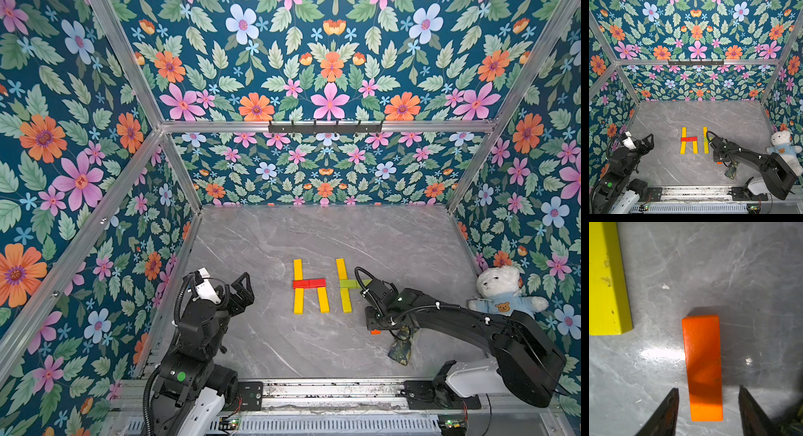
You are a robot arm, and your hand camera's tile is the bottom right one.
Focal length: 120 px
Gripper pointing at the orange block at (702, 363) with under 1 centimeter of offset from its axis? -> Nope.
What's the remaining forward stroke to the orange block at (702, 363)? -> Around 0.7 centimeters forward.
